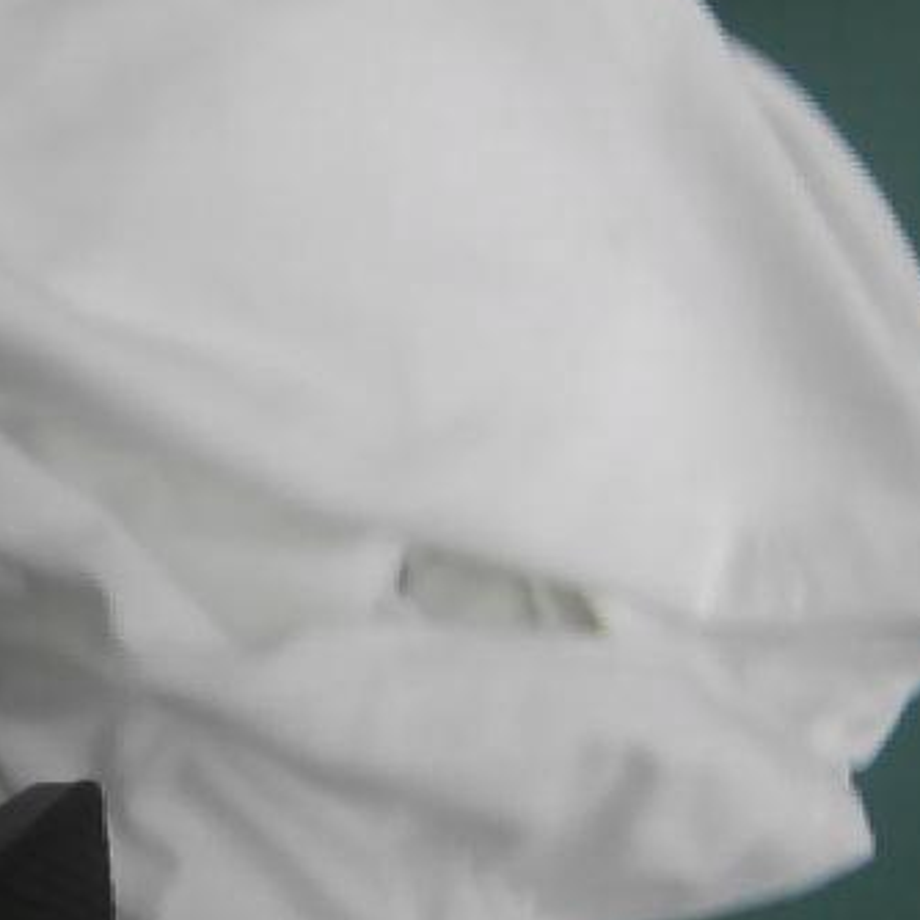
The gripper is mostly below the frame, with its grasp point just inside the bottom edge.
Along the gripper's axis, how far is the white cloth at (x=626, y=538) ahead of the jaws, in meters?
0.170 m in the pointing direction.
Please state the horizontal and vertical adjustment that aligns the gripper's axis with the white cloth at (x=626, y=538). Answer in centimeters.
To line the gripper up with the white cloth at (x=626, y=538) in its own frame, it should move 2.2 cm to the right and 3.2 cm down.
